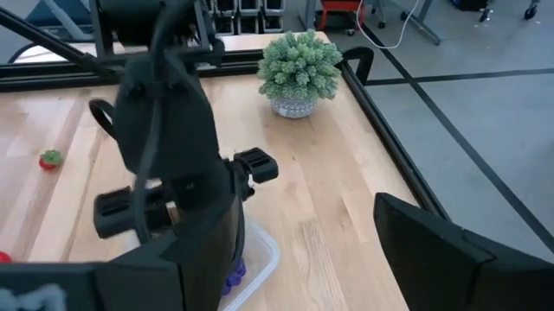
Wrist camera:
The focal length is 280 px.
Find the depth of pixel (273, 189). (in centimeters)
43.2 cm
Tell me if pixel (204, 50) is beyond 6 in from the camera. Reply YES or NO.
YES
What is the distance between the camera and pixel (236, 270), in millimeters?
314 mm
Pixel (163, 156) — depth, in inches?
7.0 in
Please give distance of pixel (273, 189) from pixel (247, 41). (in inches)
17.9 in
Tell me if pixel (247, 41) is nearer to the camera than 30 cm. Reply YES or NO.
NO
